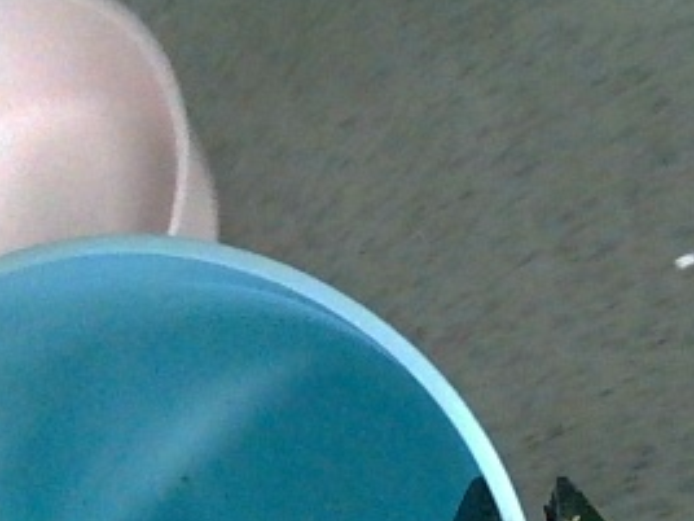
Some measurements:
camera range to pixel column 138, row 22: 307 millimetres.
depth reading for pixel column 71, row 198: 286 millimetres.
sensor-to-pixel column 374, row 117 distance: 275 millimetres.
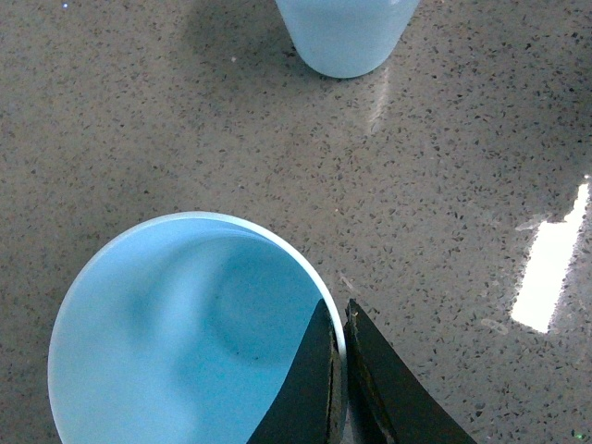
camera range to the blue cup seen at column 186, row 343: 147 millimetres.
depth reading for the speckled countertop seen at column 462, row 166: 188 millimetres.
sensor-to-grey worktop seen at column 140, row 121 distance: 209 millimetres.
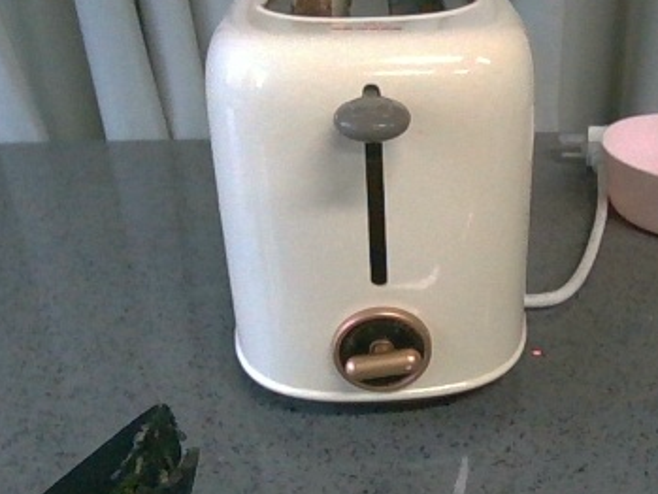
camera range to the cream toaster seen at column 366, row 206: 266 millimetres.
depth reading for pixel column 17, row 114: 640 millimetres.
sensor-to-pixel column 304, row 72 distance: 253 millimetres.
